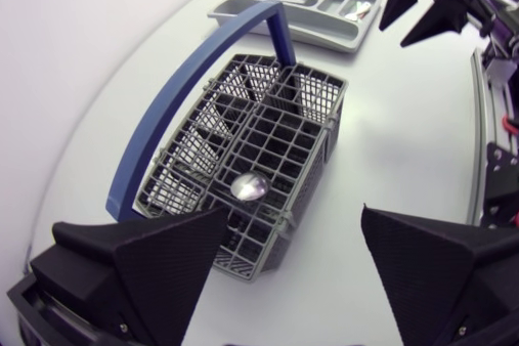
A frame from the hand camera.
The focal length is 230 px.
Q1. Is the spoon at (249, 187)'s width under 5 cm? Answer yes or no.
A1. yes

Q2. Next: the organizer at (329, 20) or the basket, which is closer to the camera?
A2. The basket is nearer.

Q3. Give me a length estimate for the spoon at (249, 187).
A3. I'd put the spoon at (249, 187) at 3.3 cm.

